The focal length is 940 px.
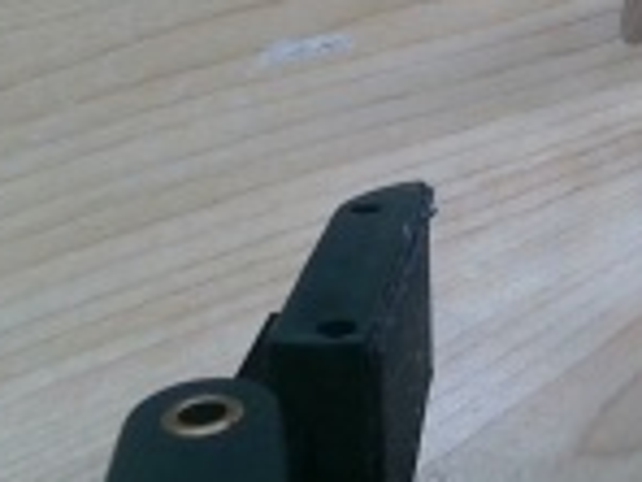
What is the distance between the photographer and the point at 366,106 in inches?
7.68

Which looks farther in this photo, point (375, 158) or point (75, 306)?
point (375, 158)

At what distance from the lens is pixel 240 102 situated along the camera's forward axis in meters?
0.195

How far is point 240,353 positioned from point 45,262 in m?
0.037

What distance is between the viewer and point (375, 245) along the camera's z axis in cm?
8.8

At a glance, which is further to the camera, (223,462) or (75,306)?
(75,306)

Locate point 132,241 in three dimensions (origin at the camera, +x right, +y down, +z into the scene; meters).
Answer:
(-0.031, 0.000, 0.170)

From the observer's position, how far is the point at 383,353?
0.075m

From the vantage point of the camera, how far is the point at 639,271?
0.541 feet

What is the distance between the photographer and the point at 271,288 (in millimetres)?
163

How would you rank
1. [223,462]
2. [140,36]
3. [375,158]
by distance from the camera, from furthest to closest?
[140,36] > [375,158] > [223,462]

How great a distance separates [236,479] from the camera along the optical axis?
0.210 feet

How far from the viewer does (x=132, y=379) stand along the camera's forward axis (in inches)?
5.97

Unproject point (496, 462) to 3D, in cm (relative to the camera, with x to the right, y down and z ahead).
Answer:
(2.7, 3.3, 14.0)

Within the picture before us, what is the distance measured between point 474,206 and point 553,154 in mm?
23

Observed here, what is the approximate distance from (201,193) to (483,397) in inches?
2.54

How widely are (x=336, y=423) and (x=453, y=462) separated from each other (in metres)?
0.071

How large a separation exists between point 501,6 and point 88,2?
0.092 m

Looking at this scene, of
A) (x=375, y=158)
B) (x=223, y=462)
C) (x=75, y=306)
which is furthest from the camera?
(x=375, y=158)

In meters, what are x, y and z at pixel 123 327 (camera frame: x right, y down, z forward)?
(-0.030, 0.014, 0.158)

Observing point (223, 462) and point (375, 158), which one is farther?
point (375, 158)

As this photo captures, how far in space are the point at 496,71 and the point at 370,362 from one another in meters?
0.143

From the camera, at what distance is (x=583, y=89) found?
0.200 m
